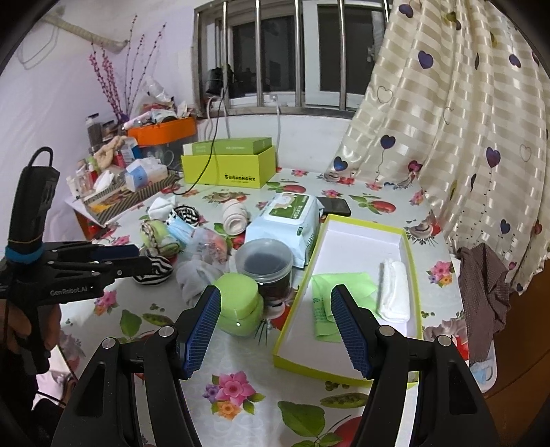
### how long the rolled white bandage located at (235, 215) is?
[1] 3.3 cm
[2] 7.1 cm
2

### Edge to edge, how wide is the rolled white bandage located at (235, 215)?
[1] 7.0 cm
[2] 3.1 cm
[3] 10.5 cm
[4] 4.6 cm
4

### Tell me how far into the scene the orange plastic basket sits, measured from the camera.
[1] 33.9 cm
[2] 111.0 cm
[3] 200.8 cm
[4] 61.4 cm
4

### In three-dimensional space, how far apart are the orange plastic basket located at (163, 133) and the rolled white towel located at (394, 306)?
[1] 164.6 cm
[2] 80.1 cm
2

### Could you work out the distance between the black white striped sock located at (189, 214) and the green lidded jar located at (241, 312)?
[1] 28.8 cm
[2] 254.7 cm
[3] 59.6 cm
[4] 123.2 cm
1

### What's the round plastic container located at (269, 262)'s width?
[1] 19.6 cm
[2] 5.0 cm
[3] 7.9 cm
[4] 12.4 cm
3

